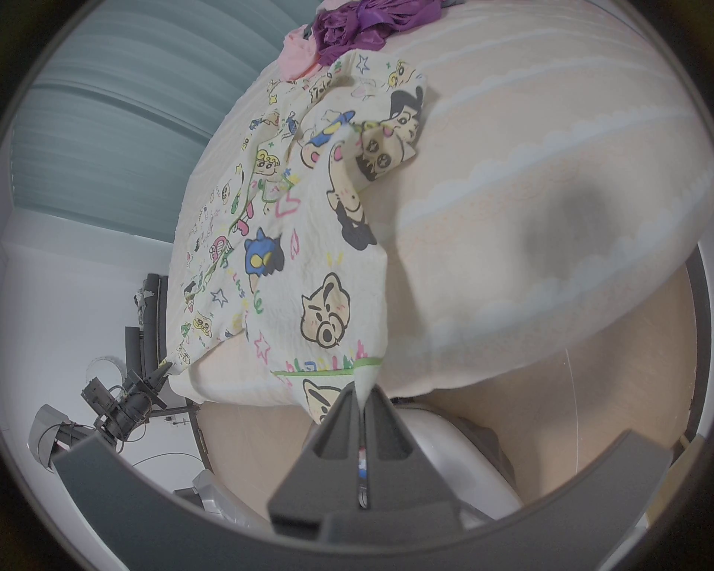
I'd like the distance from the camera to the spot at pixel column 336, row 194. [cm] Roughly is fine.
Estimated at 11 cm.

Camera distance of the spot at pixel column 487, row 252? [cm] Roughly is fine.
It's about 9 cm away.

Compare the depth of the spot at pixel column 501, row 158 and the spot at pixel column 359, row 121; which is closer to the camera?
The spot at pixel column 501, row 158 sits closer.

